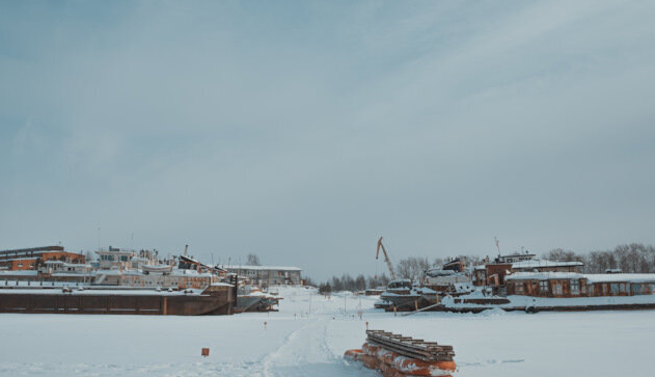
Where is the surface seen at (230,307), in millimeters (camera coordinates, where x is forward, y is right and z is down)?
(59807, -12653, 15630)

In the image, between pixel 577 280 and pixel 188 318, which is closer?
pixel 188 318

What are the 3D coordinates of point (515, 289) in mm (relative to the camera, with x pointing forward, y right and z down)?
(62984, 25353, 13686)

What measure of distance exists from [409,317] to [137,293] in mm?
32557

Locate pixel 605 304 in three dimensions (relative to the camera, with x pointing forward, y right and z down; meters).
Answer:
(57.02, 33.82, 14.21)

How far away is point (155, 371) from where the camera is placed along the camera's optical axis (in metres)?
17.0

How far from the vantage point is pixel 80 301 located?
52.8 metres

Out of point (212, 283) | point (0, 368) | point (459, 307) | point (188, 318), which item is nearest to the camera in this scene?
point (0, 368)

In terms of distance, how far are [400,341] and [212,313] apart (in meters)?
44.4

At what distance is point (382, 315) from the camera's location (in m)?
58.1

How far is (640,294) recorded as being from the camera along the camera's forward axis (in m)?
59.6

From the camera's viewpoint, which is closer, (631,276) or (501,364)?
(501,364)

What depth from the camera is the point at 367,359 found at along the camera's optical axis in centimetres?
1839

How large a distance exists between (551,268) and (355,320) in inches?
1628

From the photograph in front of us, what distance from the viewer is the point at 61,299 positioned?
52961mm

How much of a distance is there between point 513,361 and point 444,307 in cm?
4431

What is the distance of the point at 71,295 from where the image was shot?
5304 centimetres

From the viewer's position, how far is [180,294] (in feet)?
186

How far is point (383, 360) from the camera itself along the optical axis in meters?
16.7

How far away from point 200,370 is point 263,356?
4.27 metres

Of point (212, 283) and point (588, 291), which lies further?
point (212, 283)

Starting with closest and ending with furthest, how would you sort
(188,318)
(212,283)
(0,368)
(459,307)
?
1. (0,368)
2. (188,318)
3. (459,307)
4. (212,283)

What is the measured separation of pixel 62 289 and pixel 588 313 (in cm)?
6289
